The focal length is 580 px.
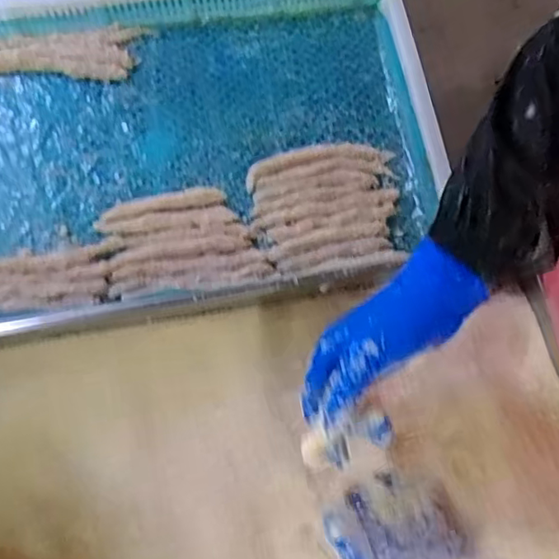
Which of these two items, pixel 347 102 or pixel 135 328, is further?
pixel 347 102

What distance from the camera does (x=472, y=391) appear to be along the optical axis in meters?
0.492

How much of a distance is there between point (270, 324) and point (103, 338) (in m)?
0.145

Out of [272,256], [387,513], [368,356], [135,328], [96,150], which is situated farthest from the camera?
[96,150]

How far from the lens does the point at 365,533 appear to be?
1.450ft

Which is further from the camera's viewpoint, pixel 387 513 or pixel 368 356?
pixel 387 513

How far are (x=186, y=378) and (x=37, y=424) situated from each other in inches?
5.19

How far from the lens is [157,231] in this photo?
23.17 inches

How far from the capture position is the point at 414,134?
623 millimetres

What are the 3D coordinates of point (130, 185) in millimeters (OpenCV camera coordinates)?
(-154, -101, 620)

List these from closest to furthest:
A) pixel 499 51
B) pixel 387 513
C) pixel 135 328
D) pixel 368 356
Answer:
1. pixel 368 356
2. pixel 387 513
3. pixel 135 328
4. pixel 499 51

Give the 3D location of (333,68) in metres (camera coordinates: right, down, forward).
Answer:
(0.064, -0.247, 0.661)

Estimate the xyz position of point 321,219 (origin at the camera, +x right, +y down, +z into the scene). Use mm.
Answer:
(44, -62, 583)

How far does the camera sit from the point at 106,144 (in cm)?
63.8

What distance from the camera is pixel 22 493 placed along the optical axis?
52.1cm

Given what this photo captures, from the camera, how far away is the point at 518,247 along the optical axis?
1.228 feet

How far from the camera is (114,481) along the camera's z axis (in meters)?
0.514

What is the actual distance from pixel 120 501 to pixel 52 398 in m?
0.106

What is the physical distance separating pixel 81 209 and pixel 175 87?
0.174 m

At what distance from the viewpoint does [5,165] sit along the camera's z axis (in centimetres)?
64.0

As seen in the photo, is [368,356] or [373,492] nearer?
[368,356]

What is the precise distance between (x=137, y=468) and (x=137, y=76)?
42.1cm

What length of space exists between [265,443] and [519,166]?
31.2cm
